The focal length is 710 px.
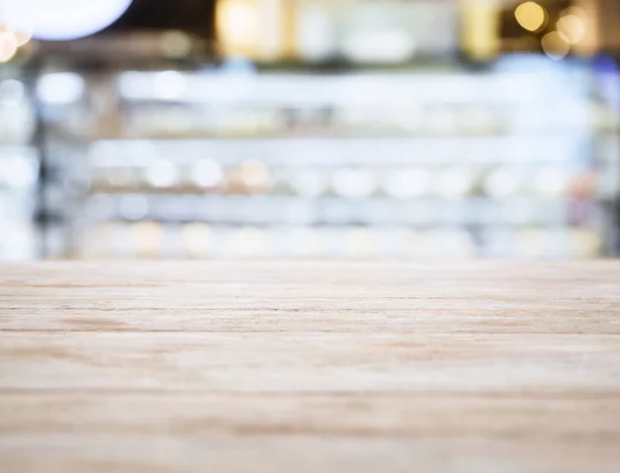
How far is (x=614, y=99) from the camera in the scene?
11.6 ft

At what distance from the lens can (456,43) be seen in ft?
19.4

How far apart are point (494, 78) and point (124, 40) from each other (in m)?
4.19

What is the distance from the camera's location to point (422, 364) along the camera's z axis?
504 millimetres

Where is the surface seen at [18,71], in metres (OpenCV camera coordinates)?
(-1.53, -0.86, 3.75)

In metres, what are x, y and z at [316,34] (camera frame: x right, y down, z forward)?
(0.05, -1.55, 5.45)

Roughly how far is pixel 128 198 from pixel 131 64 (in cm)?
69

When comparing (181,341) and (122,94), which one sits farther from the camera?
(122,94)

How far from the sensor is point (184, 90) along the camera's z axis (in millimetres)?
3729

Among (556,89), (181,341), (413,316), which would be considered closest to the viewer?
(181,341)

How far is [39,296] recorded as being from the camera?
786mm

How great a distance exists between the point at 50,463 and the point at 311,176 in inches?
134

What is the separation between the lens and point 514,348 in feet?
1.79

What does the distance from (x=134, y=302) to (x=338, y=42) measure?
5.18 meters

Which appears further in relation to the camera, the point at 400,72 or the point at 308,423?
the point at 400,72

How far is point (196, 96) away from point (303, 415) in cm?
349

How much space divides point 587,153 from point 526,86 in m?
0.47

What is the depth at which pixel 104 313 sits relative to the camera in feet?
2.25

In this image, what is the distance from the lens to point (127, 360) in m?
0.52

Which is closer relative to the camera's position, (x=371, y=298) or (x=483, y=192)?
(x=371, y=298)

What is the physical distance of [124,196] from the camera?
3.79 meters

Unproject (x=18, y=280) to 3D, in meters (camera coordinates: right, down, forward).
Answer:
(-0.37, 0.06, 0.92)

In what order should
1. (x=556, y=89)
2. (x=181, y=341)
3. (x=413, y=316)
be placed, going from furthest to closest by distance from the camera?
(x=556, y=89)
(x=413, y=316)
(x=181, y=341)
